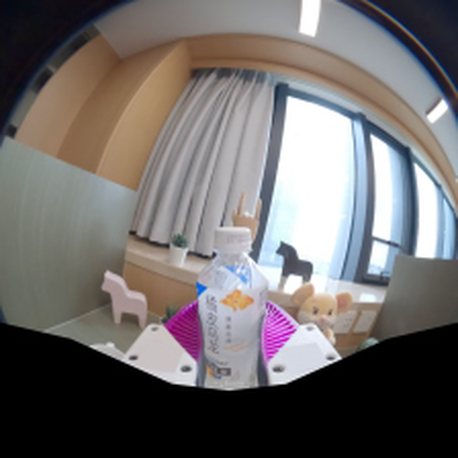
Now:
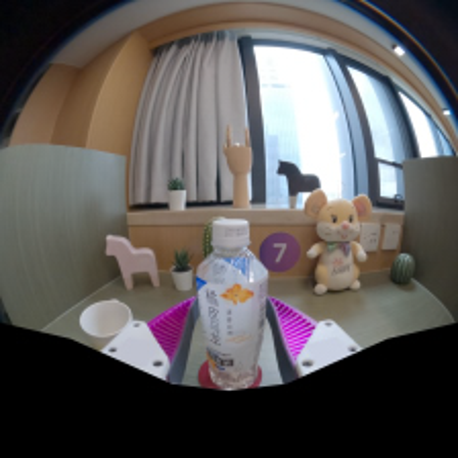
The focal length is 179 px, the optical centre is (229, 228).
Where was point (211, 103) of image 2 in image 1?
[232, 155]
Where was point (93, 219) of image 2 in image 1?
[94, 251]
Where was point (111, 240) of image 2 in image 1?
[109, 277]
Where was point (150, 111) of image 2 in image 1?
[171, 143]
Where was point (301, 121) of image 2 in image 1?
[310, 190]
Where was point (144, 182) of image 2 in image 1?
[147, 217]
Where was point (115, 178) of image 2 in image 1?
[123, 214]
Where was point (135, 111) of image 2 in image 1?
[157, 135]
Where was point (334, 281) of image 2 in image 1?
hidden
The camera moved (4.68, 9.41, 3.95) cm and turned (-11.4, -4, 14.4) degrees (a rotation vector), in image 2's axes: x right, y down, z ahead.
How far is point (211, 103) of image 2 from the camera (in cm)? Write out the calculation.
In image 1: (232, 155)
Lens distortion: too large to triangulate
Depth by eye ≈ 72.4 cm
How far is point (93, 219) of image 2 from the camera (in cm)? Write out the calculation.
In image 1: (94, 251)
Lens distortion: too large to triangulate
Depth by eye ≈ 38.5 cm
